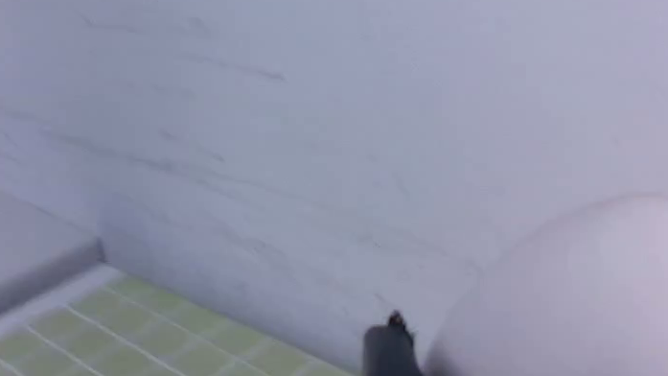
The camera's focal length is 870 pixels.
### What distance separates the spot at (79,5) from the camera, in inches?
Approximately 24.8 inches.

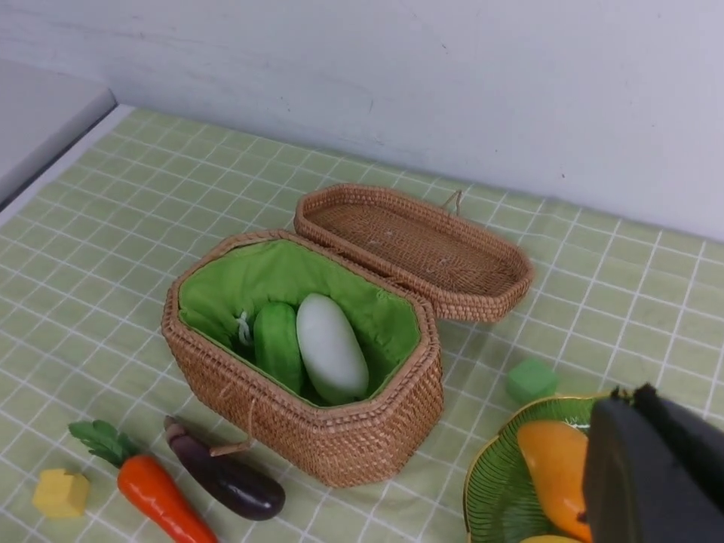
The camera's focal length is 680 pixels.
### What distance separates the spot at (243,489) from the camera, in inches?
Approximately 24.1 inches.

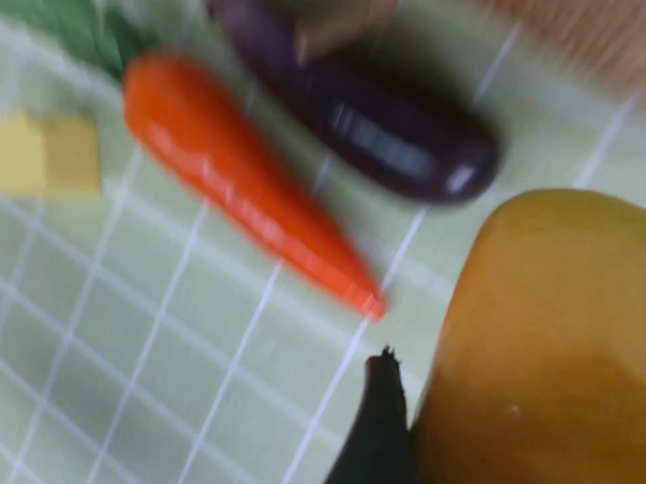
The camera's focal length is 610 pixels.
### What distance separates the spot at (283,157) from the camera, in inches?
Approximately 10.9 inches.

